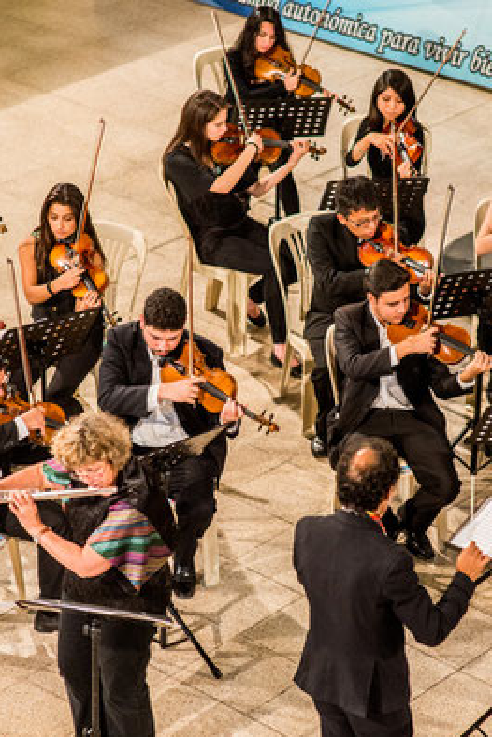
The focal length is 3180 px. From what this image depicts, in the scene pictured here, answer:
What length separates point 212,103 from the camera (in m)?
13.5

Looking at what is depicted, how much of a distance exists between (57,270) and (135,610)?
3.55m

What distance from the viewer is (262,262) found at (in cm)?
1392

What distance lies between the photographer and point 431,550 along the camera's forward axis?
12068mm

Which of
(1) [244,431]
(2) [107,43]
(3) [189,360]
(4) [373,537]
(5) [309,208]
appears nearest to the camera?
(4) [373,537]

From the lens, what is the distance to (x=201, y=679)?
36.0 ft

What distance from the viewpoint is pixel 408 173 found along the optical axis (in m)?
13.9

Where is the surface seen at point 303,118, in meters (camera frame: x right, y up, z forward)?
(0.26, 1.11, 14.15)

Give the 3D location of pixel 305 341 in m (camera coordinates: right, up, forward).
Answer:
(0.25, 0.11, 13.16)

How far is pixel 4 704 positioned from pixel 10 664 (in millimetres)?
343

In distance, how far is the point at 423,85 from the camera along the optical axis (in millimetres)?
18824

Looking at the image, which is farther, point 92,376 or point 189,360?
point 92,376

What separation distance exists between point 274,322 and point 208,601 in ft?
8.57

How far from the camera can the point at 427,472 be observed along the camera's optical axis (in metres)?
11.7

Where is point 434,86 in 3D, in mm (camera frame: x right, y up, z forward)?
(1113, 1658, 18784)

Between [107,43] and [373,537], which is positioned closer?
[373,537]

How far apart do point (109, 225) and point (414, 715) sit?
361cm

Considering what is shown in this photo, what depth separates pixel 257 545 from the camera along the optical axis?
12215 millimetres

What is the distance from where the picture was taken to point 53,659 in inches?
439

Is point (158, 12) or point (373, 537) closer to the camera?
point (373, 537)

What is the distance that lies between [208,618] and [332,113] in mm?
7130

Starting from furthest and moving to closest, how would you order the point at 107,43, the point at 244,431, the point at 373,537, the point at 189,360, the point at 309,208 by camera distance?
1. the point at 107,43
2. the point at 309,208
3. the point at 244,431
4. the point at 189,360
5. the point at 373,537

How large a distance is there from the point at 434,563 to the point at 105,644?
2.85 m
